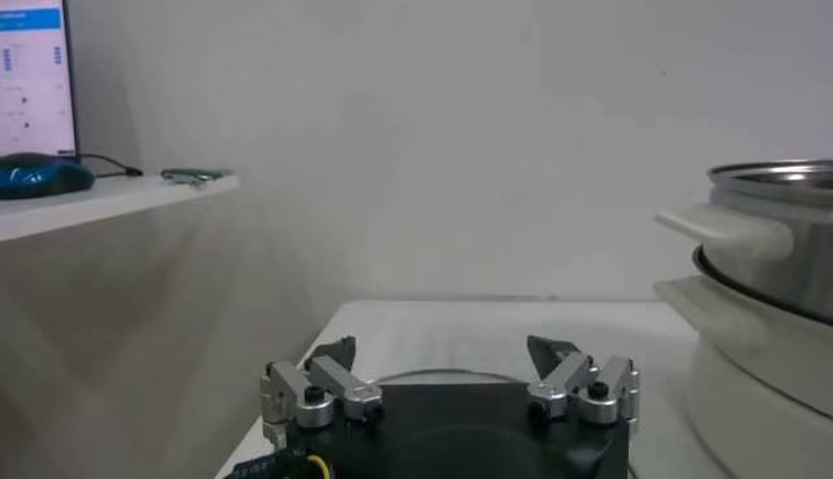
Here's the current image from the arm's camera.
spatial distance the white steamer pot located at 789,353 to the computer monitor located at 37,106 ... 35.3 inches
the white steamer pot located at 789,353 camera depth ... 9.9 inches
